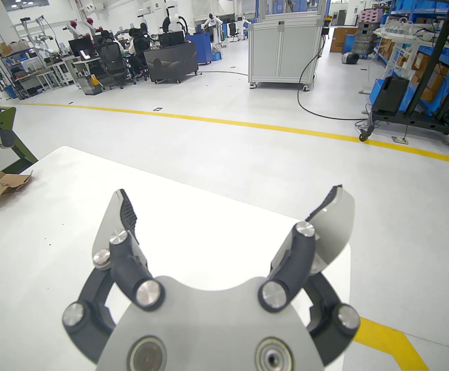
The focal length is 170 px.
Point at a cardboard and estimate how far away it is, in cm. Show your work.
Location: (340, 32)
Opposite edges: (341, 51), (346, 27)
Apparent span = √((346 − 341)² + (51 − 27)²) = 25 px
Real span ≈ 57.1 cm
Depth = focal length × real span / apparent span = 170 × 57.1 / 25 = 388.3 cm
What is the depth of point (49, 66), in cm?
314.0
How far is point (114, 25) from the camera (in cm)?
473.1
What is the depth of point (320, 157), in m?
1.359
